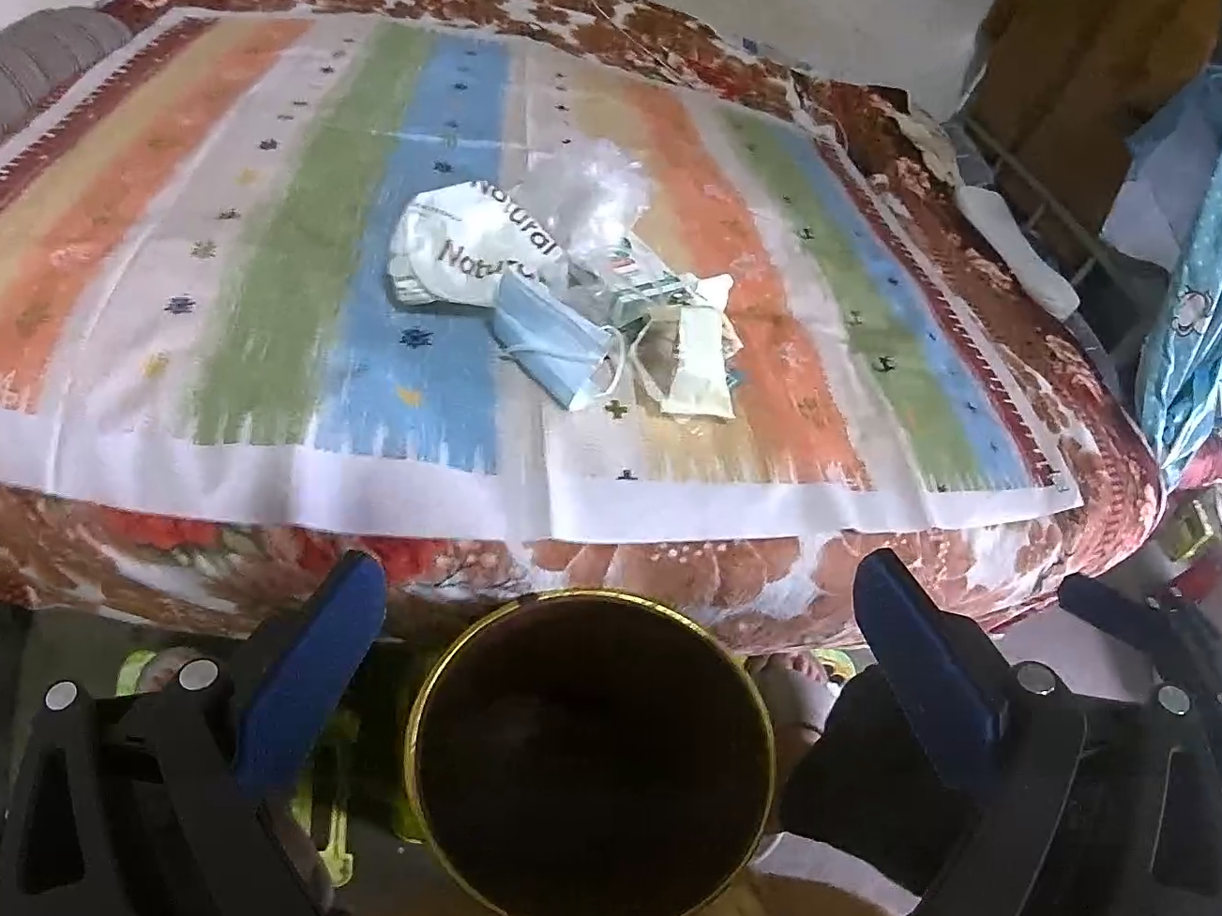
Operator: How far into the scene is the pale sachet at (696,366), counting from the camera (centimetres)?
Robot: It's 39.7 centimetres away.
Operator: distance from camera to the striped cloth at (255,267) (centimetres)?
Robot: I'd estimate 37.0 centimetres.
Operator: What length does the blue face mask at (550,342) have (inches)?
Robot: I make the blue face mask at (550,342) about 4.1 inches.
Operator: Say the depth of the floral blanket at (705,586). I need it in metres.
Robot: Somewhere near 0.391 metres.
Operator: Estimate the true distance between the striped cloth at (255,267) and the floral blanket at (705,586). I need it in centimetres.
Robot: It's about 41.3 centimetres.
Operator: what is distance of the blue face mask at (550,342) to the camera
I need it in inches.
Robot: Roughly 14.7 inches.
